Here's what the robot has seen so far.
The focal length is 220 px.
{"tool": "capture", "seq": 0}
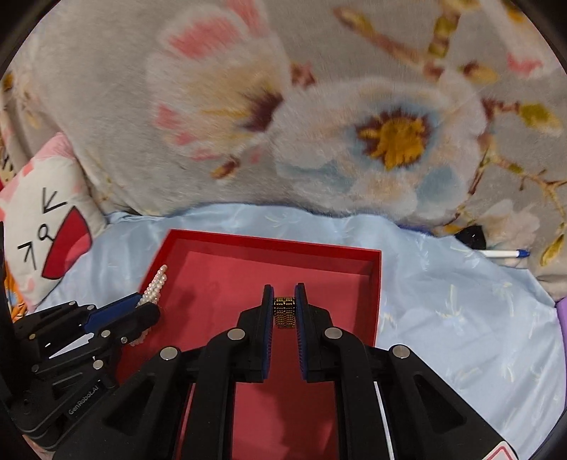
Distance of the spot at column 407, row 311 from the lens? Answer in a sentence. The spot at column 407, row 311 is at a depth of 190 millimetres.
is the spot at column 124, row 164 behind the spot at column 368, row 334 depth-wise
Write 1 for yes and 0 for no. 1
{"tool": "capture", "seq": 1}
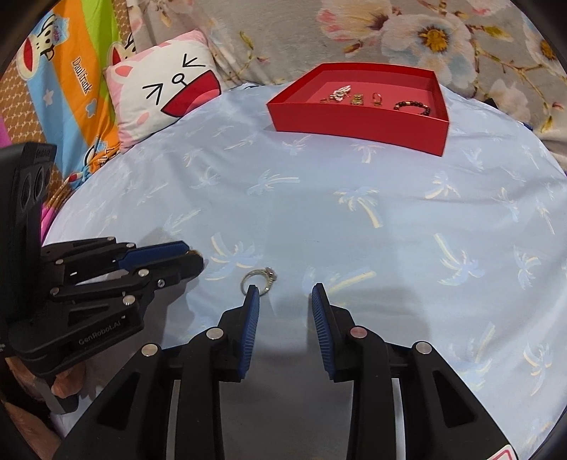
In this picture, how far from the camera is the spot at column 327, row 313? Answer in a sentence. The spot at column 327, row 313 appears at a camera distance of 94 millimetres.
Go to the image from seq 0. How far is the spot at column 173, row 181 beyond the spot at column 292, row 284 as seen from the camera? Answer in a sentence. With the spot at column 292, row 284 set to zero depth, the spot at column 173, row 181 sits at 74 millimetres.
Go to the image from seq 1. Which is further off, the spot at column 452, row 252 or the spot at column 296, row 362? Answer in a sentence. As for the spot at column 452, row 252 and the spot at column 296, row 362, the farther away is the spot at column 452, row 252.
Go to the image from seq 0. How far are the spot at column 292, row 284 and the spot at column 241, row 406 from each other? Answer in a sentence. In the real scene, the spot at column 292, row 284 and the spot at column 241, row 406 are separated by 141 millimetres, point to point.
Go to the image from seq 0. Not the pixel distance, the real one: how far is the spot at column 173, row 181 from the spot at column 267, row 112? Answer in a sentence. The direct distance between the spot at column 173, row 181 and the spot at column 267, row 112 works out to 204 millimetres.
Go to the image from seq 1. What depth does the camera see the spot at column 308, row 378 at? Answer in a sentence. Seen from the camera, the spot at column 308, row 378 lies at a depth of 100 millimetres.
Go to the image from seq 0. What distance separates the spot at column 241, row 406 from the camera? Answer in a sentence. Seen from the camera, the spot at column 241, row 406 lies at a depth of 163 millimetres.
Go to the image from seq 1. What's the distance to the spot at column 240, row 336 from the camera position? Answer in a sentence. Seen from the camera, the spot at column 240, row 336 lies at a depth of 79 millimetres.
